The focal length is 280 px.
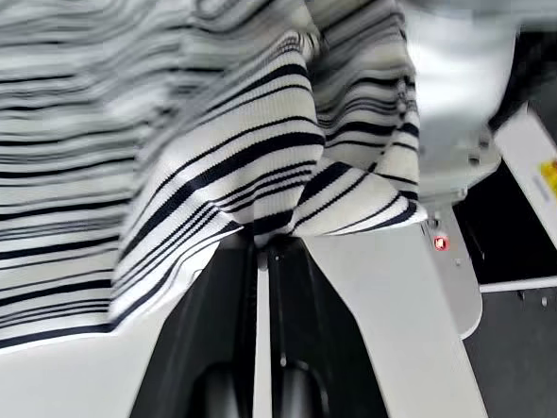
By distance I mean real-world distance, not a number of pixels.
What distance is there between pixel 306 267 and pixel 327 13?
4.74 inches

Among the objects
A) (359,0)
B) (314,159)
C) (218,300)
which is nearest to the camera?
(218,300)

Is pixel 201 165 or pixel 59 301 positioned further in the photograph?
pixel 59 301

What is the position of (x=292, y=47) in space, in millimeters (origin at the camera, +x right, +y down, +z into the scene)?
(5, -60, 109)

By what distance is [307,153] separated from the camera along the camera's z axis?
0.090 m

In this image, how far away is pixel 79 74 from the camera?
6.14 inches

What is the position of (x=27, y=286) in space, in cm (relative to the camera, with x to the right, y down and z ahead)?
(-13.9, 4.3, 15.3)

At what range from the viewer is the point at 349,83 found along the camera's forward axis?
0.413 ft

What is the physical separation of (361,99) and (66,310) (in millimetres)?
187

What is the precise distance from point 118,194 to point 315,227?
0.126 meters

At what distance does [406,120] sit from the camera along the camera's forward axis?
112mm

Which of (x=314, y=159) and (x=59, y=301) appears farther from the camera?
(x=59, y=301)

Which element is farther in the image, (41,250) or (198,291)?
(41,250)

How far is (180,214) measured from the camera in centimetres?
10.7

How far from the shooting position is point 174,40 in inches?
5.72

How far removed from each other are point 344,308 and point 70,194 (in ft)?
0.547

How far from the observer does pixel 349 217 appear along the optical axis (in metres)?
0.093

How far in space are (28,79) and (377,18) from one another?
0.590 feet

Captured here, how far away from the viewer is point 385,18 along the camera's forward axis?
0.127 m

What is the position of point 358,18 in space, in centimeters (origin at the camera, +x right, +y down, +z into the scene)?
(3.5, -8.3, 13.0)

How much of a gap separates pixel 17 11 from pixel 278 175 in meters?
0.185

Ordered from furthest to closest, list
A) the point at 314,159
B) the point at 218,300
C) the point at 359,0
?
the point at 359,0, the point at 314,159, the point at 218,300

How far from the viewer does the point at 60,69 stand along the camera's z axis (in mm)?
155
